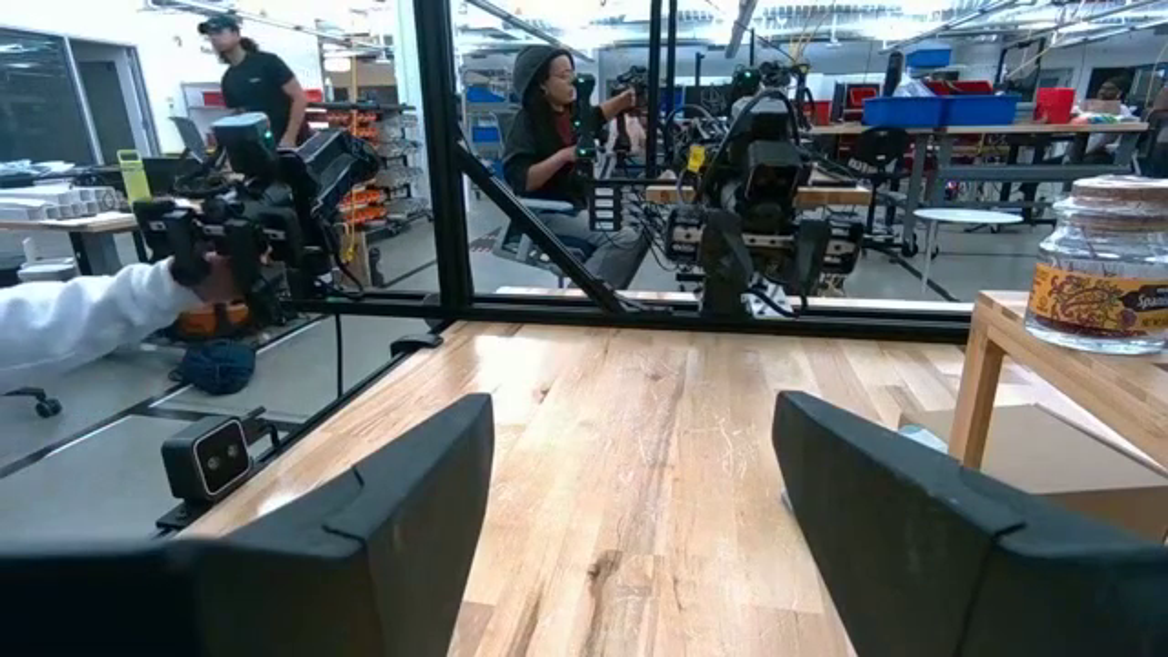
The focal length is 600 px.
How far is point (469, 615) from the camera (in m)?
0.335
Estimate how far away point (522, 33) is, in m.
3.973
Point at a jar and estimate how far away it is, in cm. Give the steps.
Pixel: (1097, 309)
Edge pixels: (1096, 177), (1096, 351)
Apparent span = 351 - 177 = 174 px
Real span ≈ 6.4 cm
Depth = focal length * real span / apparent span = 600 * 6.4 / 174 = 22.1 cm
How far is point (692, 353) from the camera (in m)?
0.710
